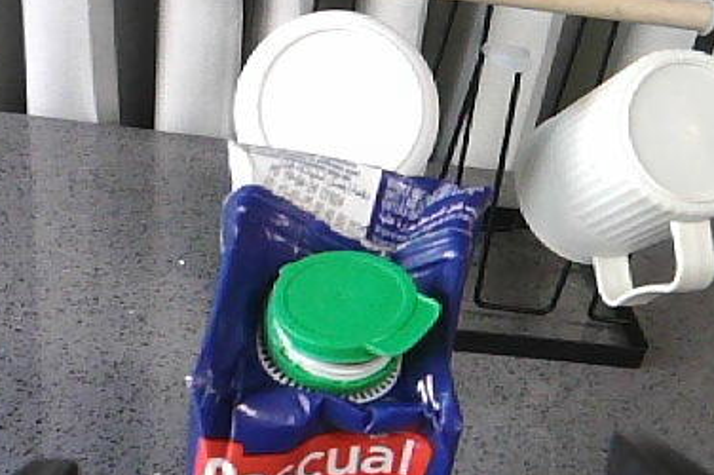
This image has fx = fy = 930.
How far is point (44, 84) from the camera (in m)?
0.603
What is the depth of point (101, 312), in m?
0.467
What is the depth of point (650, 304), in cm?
54.3
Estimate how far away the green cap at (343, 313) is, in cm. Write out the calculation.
Physical size ≈ 3.2 cm
Endpoints: (290, 375), (388, 261)
Size in the image = sqrt((388 - 290)^2 + (375 - 261)^2) = 150 px
Distance from the camera = focal length * physical size / size in the image = 930 * 3.2 / 150 = 19.8 cm
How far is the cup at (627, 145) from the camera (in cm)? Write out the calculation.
Physical size ≈ 8.0 cm
Endpoints: (581, 98), (711, 229)
Size in the image = sqrt((711 - 581)^2 + (229 - 98)^2) = 185 px
Distance from the camera = focal length * physical size / size in the image = 930 * 8.0 / 185 = 40.2 cm
